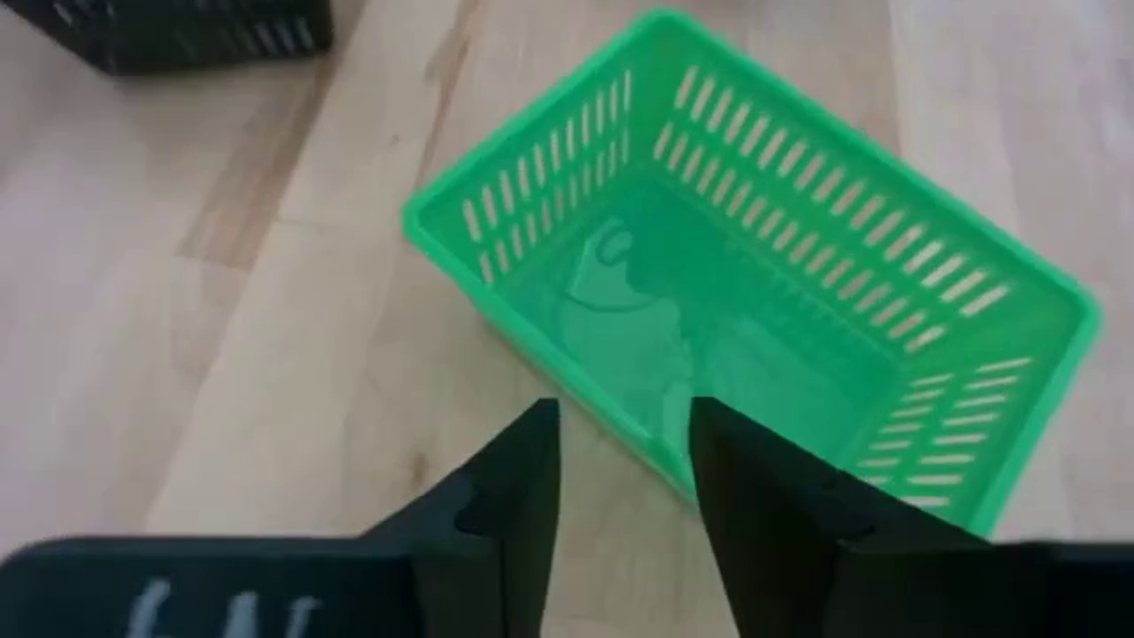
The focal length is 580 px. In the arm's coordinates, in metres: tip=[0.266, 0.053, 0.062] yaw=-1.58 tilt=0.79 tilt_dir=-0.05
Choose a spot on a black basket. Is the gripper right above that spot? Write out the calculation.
Black basket: at (135, 36)
Going straight down, the gripper lands at: (596, 481)
Error right in the picture ≈ -0.161 m
Error up in the picture ≈ 0.145 m
Picture right, in the arm's axes = (cos(yaw), sin(yaw)) = (cos(-1.58), sin(-1.58)) = (-0.009, -1.000)
Picture up, in the arm's axes = (-sin(yaw), cos(yaw)) = (1.000, -0.009)
Move = error right × picture right + error up × picture up = -0.161 × (-0.009, -1.000) + 0.145 × (1.000, -0.009) = (0.146, 0.160) m
Target = tip + move = (0.266, 0.053) + (0.146, 0.160) = (0.412, 0.213) m
Distance to move = √(0.146² + 0.160²) = 0.217 m
Lined up (within 0.02 m)? 0.217 ≥ 0.02, so no
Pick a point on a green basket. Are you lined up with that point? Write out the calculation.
Green basket: at (695, 245)
Going straight down, the gripper lands at: (596, 481)
Error right in the picture ≈ 0.036 m
Error up in the picture ≈ 0.084 m
Picture right, in the arm's axes = (cos(yaw), sin(yaw)) = (cos(-1.58), sin(-1.58)) = (-0.009, -1.000)
Picture up, in the arm's axes = (-sin(yaw), cos(yaw)) = (1.000, -0.009)
Move = error right × picture right + error up × picture up = 0.036 × (-0.009, -1.000) + 0.084 × (1.000, -0.009) = (0.084, -0.037) m
Target = tip + move = (0.266, 0.053) + (0.084, -0.037) = (0.350, 0.016) m
Distance to move = √(0.084² + (-0.037)²) = 0.092 m
Lined up (within 0.02 m)? 0.092 ≥ 0.02, so no
